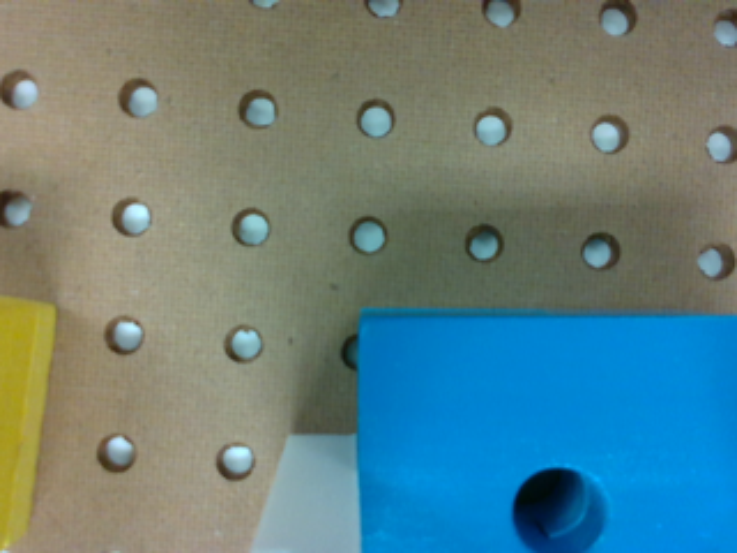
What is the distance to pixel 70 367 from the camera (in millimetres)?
152

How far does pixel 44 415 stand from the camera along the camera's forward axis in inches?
5.97

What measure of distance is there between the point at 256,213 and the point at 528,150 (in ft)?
0.199

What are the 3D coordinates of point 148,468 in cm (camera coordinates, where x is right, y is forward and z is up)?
(-4.8, 15.3, -4.1)

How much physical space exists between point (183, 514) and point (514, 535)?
73mm

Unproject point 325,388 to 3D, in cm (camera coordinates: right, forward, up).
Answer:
(-1.0, 15.3, -2.5)

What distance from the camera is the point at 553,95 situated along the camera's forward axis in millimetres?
154

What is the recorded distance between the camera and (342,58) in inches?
6.02

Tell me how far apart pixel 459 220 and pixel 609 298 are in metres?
0.037

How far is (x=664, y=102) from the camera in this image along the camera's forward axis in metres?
0.155

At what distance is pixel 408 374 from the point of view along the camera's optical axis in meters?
0.119

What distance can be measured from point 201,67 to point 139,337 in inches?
2.34

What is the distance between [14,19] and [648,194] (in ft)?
0.462

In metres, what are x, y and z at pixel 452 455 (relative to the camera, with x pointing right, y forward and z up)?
(0.014, 0.120, -0.030)

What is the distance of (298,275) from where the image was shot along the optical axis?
153 mm

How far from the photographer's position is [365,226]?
0.155 meters

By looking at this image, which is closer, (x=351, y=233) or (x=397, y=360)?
(x=397, y=360)

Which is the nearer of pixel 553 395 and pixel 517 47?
pixel 553 395

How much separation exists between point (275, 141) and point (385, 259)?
0.114 feet

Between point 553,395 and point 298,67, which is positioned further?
point 298,67

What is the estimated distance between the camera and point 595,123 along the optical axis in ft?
0.508
